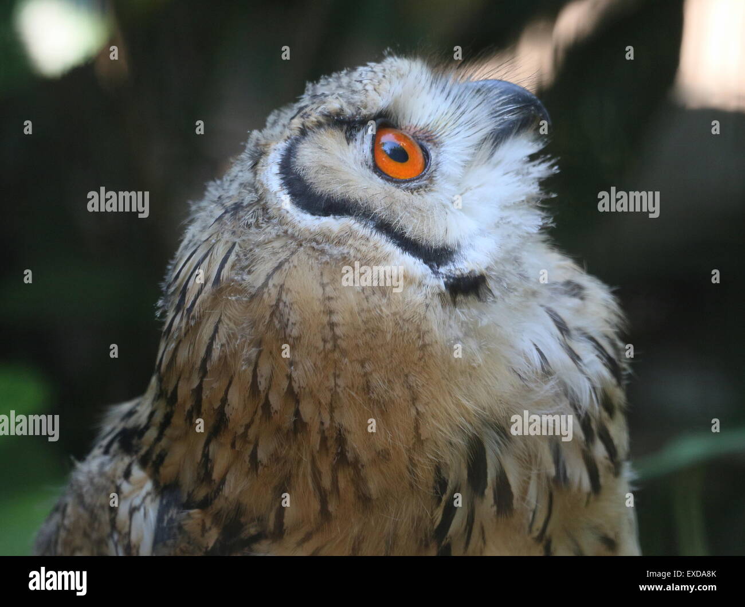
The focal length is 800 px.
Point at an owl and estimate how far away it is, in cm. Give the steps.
Location: (371, 345)
Edge pixels: (40, 551), (554, 167)
Size in the image = √((554 − 40)² + (551 − 167)²) = 642 px
True size ≈ 26.0 cm
Distance from the camera = focal length × true size ÷ size in the image = 800 × 26.0 ÷ 642 = 32.4 cm
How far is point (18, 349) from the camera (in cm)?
45.1
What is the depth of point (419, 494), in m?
0.328
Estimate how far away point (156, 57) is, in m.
0.452
